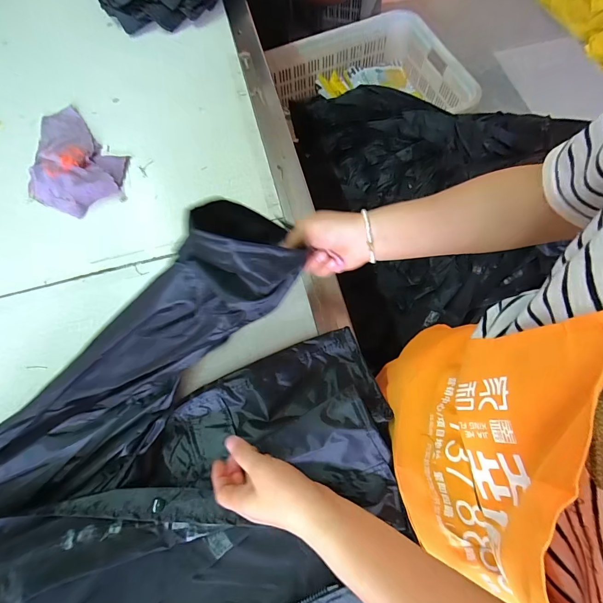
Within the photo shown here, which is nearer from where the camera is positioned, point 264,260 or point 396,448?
point 264,260

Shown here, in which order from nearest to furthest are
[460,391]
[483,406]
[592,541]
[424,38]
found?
[592,541]
[483,406]
[460,391]
[424,38]

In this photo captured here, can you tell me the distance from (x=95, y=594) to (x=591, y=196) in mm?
591

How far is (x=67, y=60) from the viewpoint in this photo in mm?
686

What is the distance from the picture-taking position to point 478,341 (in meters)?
0.30

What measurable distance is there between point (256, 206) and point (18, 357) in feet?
1.33

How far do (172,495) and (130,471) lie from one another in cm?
6.1

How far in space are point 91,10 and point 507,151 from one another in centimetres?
97.5

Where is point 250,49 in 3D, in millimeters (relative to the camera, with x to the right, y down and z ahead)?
(-102, -507, 697)

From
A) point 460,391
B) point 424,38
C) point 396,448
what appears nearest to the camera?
point 460,391

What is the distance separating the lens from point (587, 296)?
0.669 feet

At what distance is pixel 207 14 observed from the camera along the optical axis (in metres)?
0.73

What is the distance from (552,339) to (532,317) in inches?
1.19

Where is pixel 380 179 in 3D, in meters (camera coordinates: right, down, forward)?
(0.201, -0.310, 0.878)

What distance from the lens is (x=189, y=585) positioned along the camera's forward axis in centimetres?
38.3

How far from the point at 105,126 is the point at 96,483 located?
1.916ft

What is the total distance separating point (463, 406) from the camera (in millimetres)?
281

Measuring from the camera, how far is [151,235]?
0.58m

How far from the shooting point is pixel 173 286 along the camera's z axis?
36.0 centimetres

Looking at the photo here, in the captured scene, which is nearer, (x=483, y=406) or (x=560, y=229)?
(x=483, y=406)

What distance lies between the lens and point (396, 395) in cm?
44.2

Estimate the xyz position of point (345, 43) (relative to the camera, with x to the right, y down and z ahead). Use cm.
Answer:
(17.5, -102.9, 137.9)

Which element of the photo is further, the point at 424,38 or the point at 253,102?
the point at 424,38
